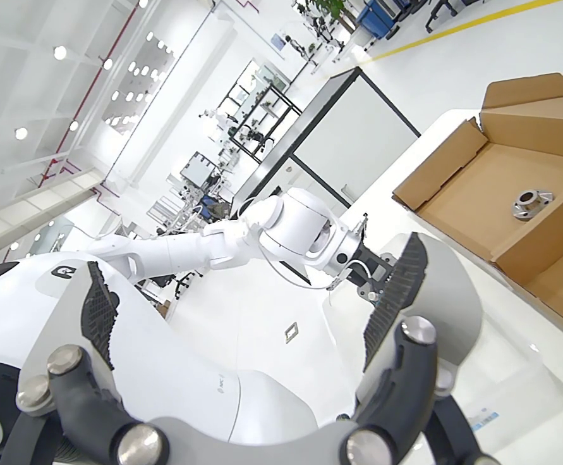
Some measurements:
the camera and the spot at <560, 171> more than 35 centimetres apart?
yes
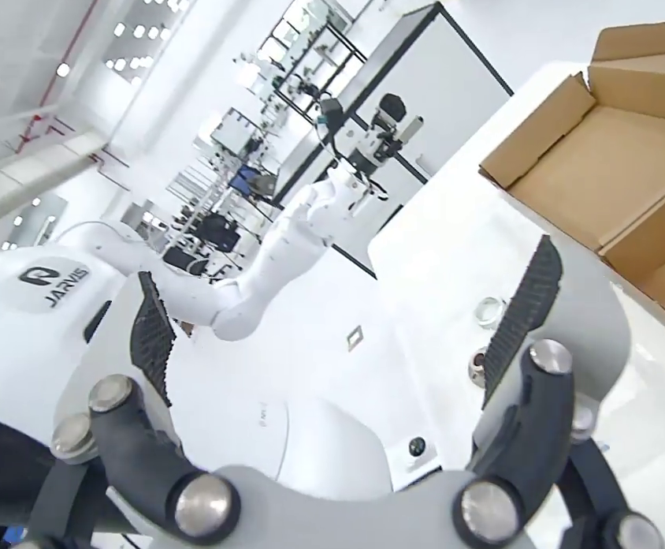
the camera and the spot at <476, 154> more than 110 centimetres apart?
no
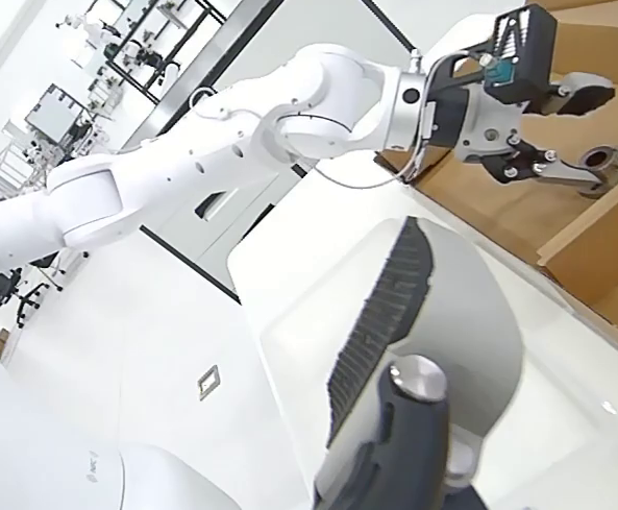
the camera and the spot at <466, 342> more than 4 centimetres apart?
yes
